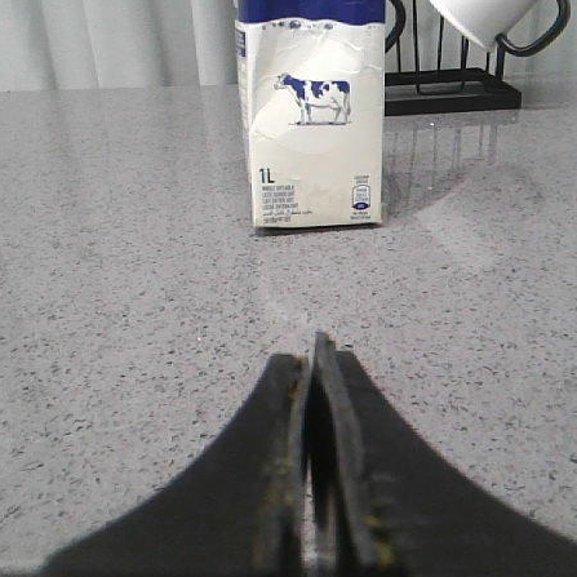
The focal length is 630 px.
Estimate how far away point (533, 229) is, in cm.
35.2
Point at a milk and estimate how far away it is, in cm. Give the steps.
Position in the image: (310, 21)
Opposite edges: (240, 96), (384, 96)
Size in pixels = 384 - 240 = 144 px
Real size ~ 7.4 cm
Distance from the camera = focal length * real size / size in pixels = 630 * 7.4 / 144 = 32.4 cm
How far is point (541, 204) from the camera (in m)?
0.384
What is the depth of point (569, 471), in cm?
19.5
